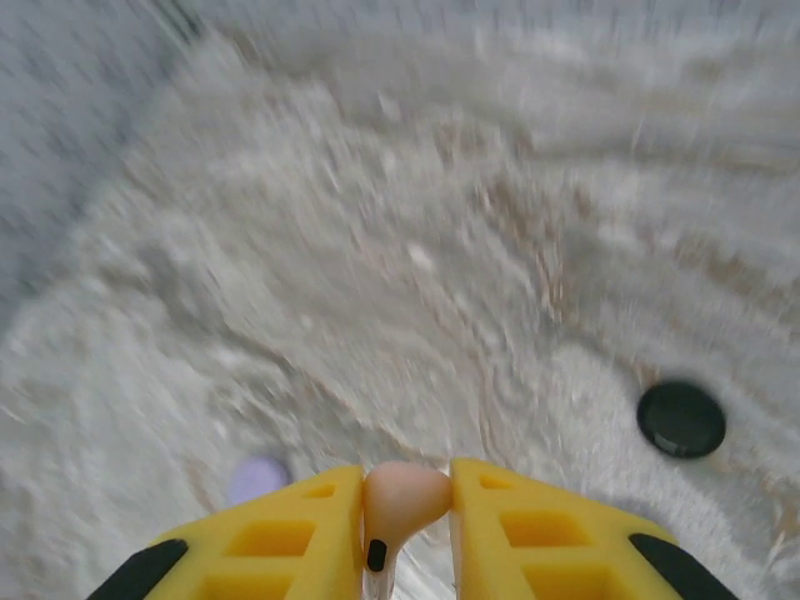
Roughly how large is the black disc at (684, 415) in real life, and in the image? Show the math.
True size ~ 4.6 cm
Endpoints: (655, 445), (708, 392)
Size in the image = sqrt((708 - 655)**2 + (445 - 392)**2) = 75 px
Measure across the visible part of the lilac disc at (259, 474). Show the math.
True size ~ 4.6 cm
Endpoints: (229, 486), (285, 465)
Size in the image = sqrt((285 - 229)**2 + (486 - 465)**2) = 60 px
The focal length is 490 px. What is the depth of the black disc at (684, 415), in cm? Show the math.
Depth = focal length * true size / size in the image = 490 * 4.6 / 75 = 30.1 cm
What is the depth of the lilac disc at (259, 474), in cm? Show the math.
Depth = focal length * true size / size in the image = 490 * 4.6 / 60 = 37.6 cm
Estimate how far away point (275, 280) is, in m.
0.457
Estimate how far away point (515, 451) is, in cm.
33.5
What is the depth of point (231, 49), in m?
0.621
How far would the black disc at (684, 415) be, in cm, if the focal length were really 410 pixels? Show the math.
Depth = focal length * true size / size in the image = 410 * 4.6 / 75 = 25.1 cm
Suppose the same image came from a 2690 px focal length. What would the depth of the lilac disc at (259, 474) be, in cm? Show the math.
Depth = focal length * true size / size in the image = 2690 * 4.6 / 60 = 206.2 cm
